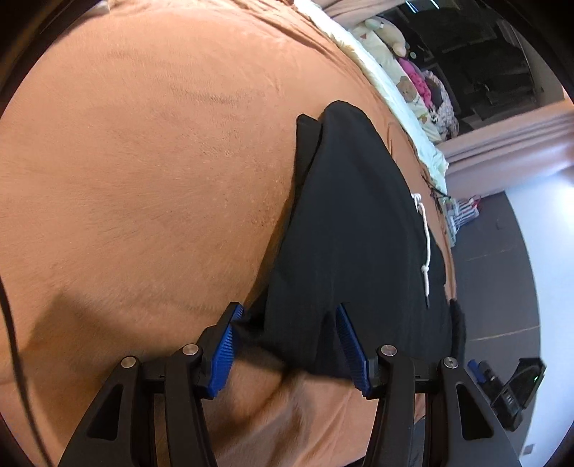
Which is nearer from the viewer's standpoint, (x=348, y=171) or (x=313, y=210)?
(x=313, y=210)

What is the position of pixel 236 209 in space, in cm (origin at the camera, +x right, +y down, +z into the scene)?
(-3.0, -2.2, 12.6)

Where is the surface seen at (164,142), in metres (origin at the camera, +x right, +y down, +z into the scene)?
(-0.069, -0.058, 0.099)

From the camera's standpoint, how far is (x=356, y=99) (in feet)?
1.355

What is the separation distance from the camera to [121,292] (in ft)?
0.241

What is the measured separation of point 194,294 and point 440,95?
197.7 centimetres

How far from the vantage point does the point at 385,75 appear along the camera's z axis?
0.817 meters

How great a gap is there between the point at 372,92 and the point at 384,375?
33.14 inches

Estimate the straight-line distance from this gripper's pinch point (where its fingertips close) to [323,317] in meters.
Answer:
0.025

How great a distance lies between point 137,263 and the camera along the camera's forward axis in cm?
8.1

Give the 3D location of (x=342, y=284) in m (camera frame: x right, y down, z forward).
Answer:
(0.040, 0.027, 0.155)

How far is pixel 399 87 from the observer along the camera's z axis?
1.082 m

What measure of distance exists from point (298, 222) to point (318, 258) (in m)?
0.028

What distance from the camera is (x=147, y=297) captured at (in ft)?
0.266

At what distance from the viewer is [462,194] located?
144.4 cm

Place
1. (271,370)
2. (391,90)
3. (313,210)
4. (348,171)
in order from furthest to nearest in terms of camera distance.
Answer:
(391,90) → (348,171) → (313,210) → (271,370)

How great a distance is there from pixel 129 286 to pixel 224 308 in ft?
0.164

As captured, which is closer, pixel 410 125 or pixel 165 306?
pixel 165 306

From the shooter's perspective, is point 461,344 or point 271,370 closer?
point 271,370

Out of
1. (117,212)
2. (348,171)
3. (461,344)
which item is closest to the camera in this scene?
(117,212)

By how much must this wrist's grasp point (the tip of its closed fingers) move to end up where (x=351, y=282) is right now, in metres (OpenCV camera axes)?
(0.049, -0.008, 0.033)

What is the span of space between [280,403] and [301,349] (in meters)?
0.038

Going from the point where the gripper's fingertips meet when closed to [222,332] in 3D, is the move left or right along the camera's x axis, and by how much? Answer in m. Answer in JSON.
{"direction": "left", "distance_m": 0.027}

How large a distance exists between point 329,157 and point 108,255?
0.186 m

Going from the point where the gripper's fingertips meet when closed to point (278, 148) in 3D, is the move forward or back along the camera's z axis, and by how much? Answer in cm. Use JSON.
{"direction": "forward", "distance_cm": 3.7}

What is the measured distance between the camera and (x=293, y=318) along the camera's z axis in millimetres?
121

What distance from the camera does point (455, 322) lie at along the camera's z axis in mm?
599
